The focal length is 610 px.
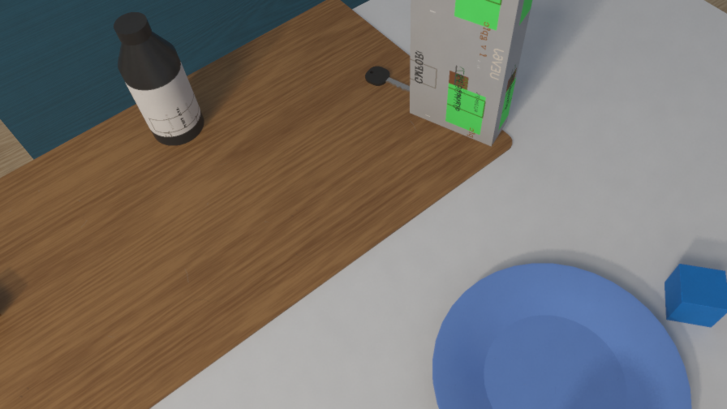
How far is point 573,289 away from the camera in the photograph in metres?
0.519

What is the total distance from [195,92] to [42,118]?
0.445 m

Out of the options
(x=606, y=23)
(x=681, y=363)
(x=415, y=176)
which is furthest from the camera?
(x=606, y=23)

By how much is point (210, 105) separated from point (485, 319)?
14.99 inches

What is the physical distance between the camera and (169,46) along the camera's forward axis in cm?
57.9

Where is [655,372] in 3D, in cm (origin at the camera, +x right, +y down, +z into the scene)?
(22.9, 13.2, 47.7)

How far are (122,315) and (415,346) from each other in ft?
0.856

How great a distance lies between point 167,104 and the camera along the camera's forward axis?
598 mm

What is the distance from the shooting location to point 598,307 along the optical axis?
1.675 ft

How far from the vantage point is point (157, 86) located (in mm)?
576

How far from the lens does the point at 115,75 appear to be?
1.013 m

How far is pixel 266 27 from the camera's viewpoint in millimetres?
1136

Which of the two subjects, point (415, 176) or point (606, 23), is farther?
point (606, 23)

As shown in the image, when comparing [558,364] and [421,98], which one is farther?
[421,98]

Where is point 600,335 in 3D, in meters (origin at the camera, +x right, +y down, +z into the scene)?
(0.197, 0.109, 0.504)

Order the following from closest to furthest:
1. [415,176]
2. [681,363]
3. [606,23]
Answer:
[681,363] < [415,176] < [606,23]

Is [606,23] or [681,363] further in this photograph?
[606,23]

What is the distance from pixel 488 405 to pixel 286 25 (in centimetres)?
50.0

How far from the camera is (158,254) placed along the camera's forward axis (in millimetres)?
574

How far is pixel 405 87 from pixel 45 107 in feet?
2.082

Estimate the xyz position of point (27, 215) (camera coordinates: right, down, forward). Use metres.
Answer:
(-0.336, 0.011, 0.608)

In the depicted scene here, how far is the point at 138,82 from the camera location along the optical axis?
1.867 feet

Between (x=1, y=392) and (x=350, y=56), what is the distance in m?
0.481
